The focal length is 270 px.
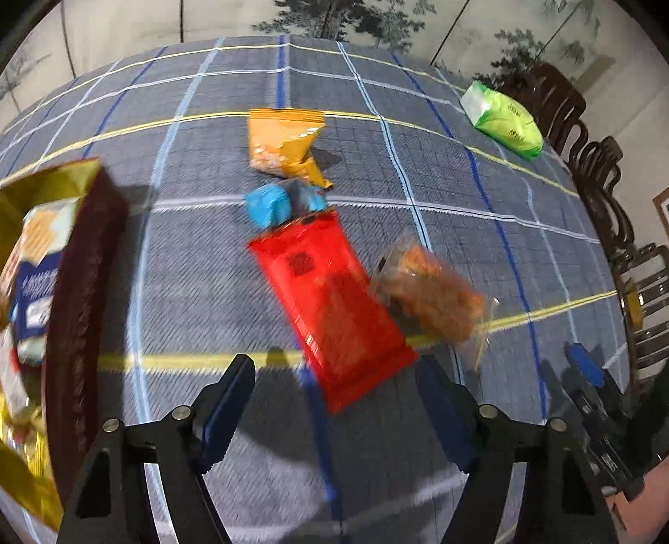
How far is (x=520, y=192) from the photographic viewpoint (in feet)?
0.915

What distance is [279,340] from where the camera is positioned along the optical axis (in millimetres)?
146

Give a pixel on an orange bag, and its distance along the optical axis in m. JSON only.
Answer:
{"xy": [284, 143], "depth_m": 0.163}

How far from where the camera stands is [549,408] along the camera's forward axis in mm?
170

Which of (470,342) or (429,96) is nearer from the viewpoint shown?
(470,342)

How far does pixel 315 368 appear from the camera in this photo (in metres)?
0.136

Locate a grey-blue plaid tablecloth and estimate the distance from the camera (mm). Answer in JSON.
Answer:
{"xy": [200, 271], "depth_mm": 150}

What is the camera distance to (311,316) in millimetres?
143

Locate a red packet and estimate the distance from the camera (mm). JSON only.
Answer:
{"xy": [333, 306], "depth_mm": 148}

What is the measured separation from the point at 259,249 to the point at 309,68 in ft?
0.941

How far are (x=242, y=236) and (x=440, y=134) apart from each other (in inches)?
10.27

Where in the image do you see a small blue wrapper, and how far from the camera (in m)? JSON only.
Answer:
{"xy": [273, 204], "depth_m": 0.151}

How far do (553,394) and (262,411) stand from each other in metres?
0.267

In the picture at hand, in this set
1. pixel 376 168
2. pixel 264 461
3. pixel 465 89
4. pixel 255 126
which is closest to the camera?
pixel 264 461

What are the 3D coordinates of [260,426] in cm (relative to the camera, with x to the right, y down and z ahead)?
(-4.1, 8.4, 12.4)

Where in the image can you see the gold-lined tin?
(85, 271)

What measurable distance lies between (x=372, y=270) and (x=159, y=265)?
0.464 feet

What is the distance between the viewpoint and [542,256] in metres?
0.242

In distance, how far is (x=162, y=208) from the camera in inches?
6.27

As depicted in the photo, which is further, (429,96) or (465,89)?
(465,89)

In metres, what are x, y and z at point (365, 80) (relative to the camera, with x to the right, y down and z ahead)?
(0.041, -0.262, 0.292)

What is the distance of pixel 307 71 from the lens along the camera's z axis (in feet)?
0.892
